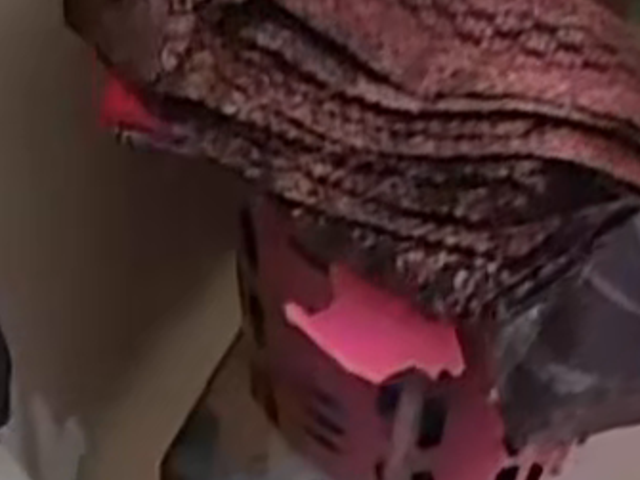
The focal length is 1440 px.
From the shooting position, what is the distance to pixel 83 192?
1.064 meters

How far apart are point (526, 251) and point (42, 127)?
50.2cm

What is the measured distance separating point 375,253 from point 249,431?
0.501 metres

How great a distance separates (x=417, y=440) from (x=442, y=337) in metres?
0.241

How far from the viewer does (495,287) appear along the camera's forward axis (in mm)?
580

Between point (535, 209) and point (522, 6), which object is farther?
point (522, 6)

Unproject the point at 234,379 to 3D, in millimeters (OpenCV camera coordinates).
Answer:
(-65, 105, 1088)

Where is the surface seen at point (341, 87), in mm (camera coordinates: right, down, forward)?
(9, -64, 604)

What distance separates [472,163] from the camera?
1.901ft

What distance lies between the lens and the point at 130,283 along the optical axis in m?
1.144

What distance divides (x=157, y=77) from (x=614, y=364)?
0.970 ft

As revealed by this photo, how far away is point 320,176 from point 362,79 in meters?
0.045

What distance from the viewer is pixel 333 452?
101.6 cm

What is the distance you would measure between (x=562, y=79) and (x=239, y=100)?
13.6 centimetres

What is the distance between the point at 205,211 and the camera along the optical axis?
1150 millimetres

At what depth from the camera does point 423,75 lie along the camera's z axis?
61.3 cm

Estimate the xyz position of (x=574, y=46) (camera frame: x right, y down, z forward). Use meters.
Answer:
(0.112, -0.085, 0.638)

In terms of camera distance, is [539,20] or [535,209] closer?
[535,209]

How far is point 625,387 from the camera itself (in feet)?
2.574

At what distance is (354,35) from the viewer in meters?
0.609
